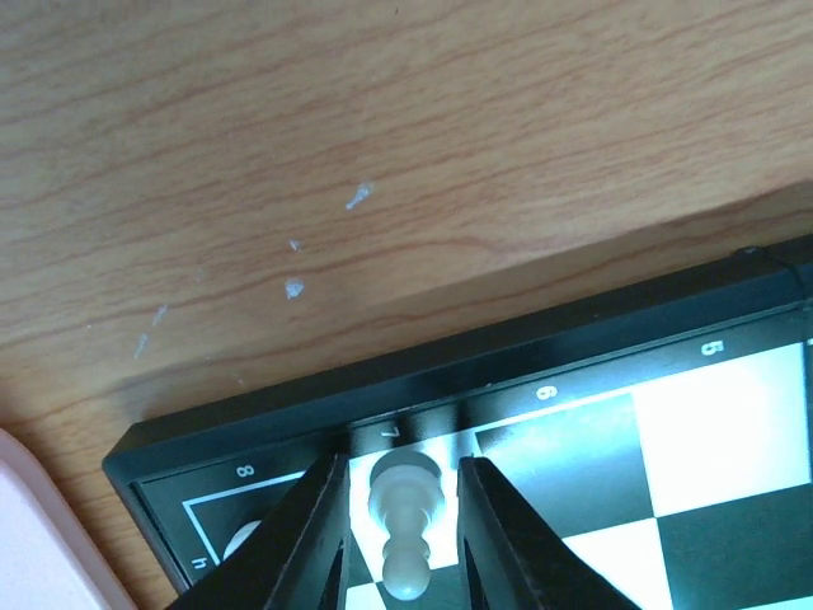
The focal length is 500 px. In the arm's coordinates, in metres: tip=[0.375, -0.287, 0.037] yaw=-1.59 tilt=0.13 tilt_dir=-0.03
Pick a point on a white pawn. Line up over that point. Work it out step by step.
White pawn: pixel (408, 502)
Going straight down, the gripper lands at: (405, 486)
Offset right in the image ~ 0.000 m
Offset up in the image ~ -0.002 m
Image right, in the arm's axes = (cos(yaw), sin(yaw)) = (cos(-1.59), sin(-1.59)) = (-0.019, -1.000)
Image up, in the arm's axes = (-sin(yaw), cos(yaw)) = (1.000, -0.019)
Move = offset right * image right + offset up * image up = 0.000 * (-0.019, -1.000) + (-0.002) * (1.000, -0.019) = (-0.002, 0.000) m
Goal = tip + move = (0.375, -0.287) + (-0.002, 0.000) = (0.373, -0.287) m
Distance to move = sqrt((-0.002)**2 + 0.000**2) = 0.002 m
Lined up already (within 0.02 m)? 0.002 < 0.02, so yes
